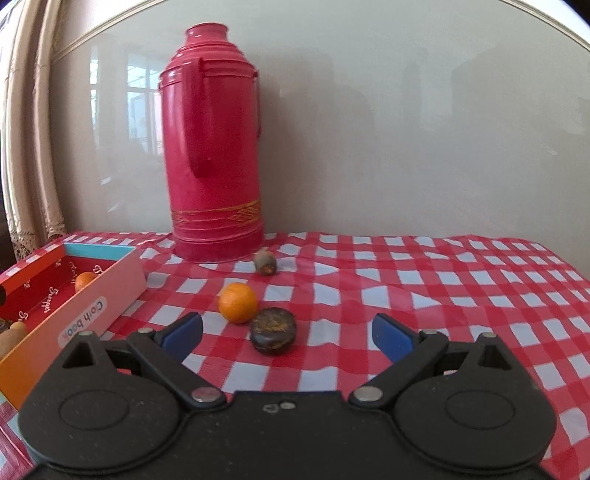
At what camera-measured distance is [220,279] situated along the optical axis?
1.118ft

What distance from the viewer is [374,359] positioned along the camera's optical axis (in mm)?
206

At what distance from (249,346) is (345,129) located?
1.236 ft

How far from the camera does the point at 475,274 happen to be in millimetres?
316

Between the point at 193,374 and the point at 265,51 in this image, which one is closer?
the point at 193,374

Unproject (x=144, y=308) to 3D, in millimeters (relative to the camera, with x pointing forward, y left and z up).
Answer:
(280, 164, -67)

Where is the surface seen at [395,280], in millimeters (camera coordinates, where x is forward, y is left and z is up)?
(322, -133, -37)

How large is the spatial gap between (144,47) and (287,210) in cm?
48.9

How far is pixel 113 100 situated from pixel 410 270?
689 millimetres

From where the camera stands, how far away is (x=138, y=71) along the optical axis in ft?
1.44

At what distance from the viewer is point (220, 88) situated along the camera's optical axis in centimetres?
30.1

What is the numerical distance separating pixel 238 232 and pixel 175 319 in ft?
0.54

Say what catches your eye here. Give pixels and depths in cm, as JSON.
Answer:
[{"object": "dark flat fruit", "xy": [273, 331], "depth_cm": 21.8}, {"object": "small brown fruit", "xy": [266, 262], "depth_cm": 34.0}, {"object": "tablecloth", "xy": [443, 295], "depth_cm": 28.0}, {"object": "tall red thermos", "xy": [214, 148], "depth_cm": 32.8}]

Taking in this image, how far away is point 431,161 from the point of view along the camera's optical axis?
1.375 ft

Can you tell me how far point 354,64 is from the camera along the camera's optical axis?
0.38m

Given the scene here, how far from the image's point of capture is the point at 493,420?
38 mm

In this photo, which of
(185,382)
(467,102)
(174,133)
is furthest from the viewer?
(467,102)

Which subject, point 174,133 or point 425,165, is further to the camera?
point 425,165
